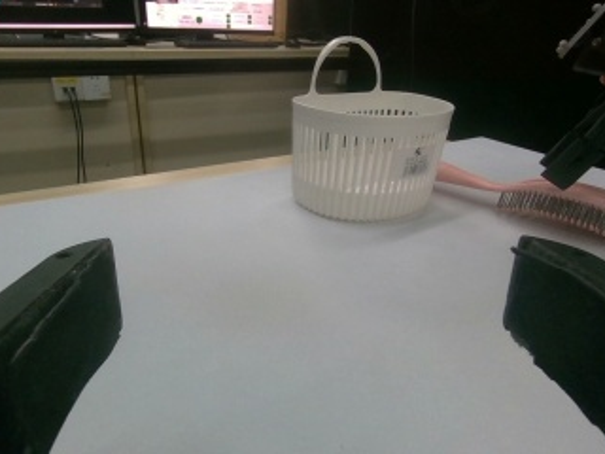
how much deeper in the frame is point x=19, y=44 than point x=539, y=411
Measure in centimetres. No need to be exact. Around 102 cm deeper.
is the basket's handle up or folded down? the handle is standing up.
How far back from the lens is point x=65, y=176? Measure in centimetres. No need to be exact. Somewhere near 133 cm.
How far does the camera sit from point x=458, y=383? Measure in centimetres. No need to be exact. About 22 cm from the camera.
How far from the camera would you say the pink hairbrush @ x=579, y=203 is? Measure in centimetres. No need to be exact. 38 cm, roughly.
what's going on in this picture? a white plastic basket and a pink hairbrush sit on a pale tabletop in front of a robot gripper, with a desk in the background.
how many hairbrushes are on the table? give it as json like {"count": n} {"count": 1}
